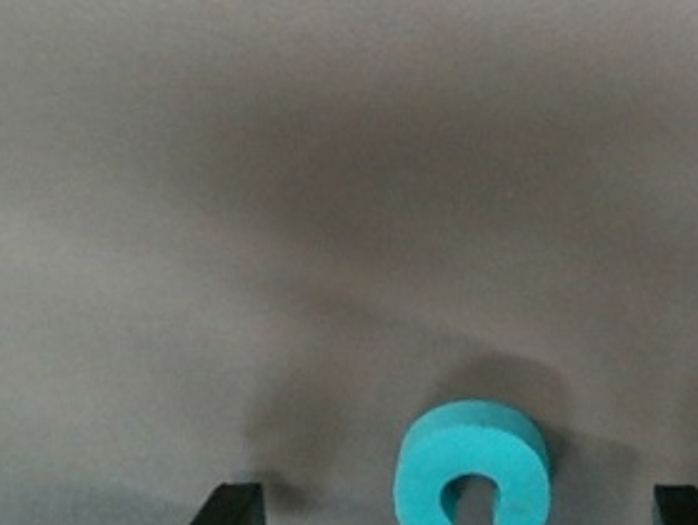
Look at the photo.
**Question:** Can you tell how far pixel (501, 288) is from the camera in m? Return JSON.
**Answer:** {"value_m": 0.147}

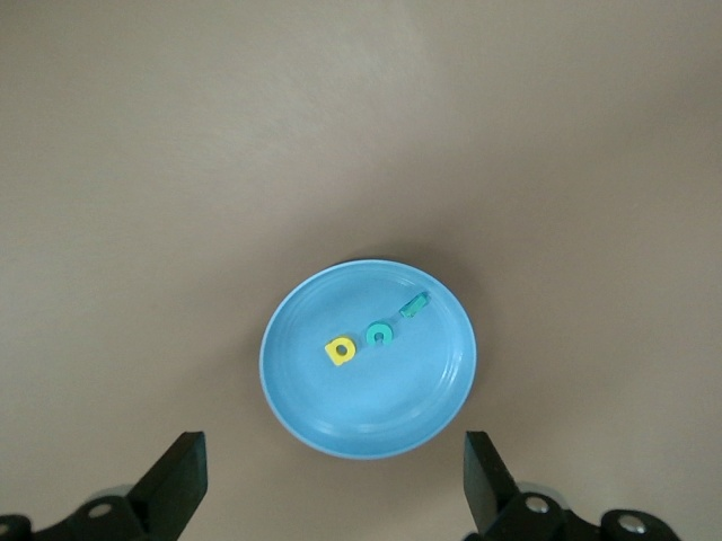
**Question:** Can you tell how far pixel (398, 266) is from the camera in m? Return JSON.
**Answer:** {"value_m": 0.379}

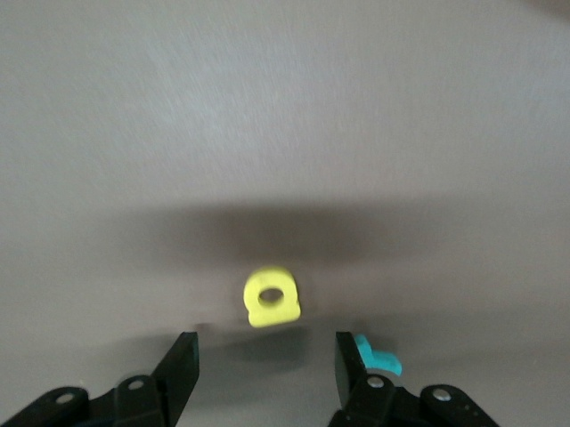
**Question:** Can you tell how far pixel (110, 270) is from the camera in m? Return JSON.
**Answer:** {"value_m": 0.157}

